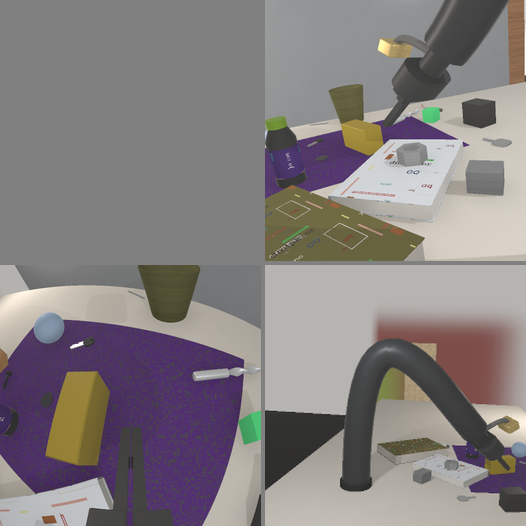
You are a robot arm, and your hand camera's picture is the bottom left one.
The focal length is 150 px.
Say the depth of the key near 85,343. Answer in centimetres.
22.9 cm.
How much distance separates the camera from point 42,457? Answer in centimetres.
16.5 cm.
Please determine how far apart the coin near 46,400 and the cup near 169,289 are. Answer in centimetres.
22.3 cm.
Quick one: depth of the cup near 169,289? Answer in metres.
0.162 m.
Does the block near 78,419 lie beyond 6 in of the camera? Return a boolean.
False
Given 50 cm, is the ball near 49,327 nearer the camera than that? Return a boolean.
True
